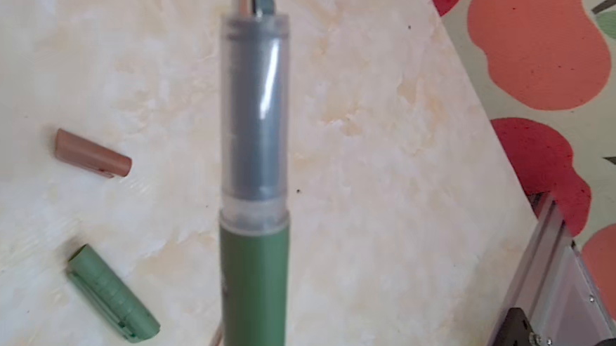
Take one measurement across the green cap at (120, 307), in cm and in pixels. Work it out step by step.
Real size ≈ 5.7 cm
Opposite edges: (73, 255), (149, 338)
Size in pixels = √((149 - 73)² + (338 - 255)²) = 113 px
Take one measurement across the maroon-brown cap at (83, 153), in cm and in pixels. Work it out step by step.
Real size ≈ 4.1 cm
Opposite edges: (54, 142), (128, 172)
Size in pixels = √((128 - 54)² + (172 - 142)²) = 80 px
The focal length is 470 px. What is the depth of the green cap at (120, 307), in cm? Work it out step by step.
Depth = focal length × real size / size in pixels = 470 × 5.7 / 113 = 23.7 cm
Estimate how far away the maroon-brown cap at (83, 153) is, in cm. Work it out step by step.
Depth = focal length × real size / size in pixels = 470 × 4.1 / 80 = 24.1 cm
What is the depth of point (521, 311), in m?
0.490
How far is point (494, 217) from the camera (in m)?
0.530
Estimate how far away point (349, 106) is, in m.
0.419
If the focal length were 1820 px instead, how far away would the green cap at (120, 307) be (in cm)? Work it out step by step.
Depth = focal length × real size / size in pixels = 1820 × 5.7 / 113 = 91.8 cm
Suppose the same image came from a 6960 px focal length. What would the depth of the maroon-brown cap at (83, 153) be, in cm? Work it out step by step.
Depth = focal length × real size / size in pixels = 6960 × 4.1 / 80 = 356.7 cm
